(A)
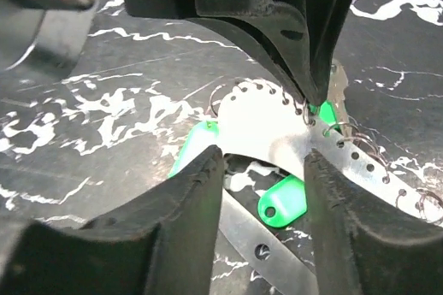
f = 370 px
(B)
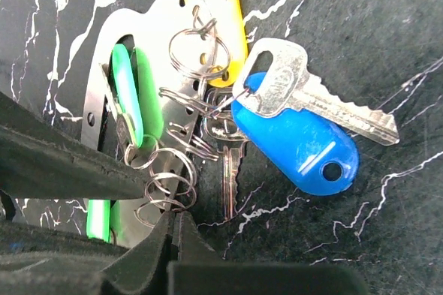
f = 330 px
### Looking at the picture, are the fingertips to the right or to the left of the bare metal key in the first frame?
Left.

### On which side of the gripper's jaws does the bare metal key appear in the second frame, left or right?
Right.

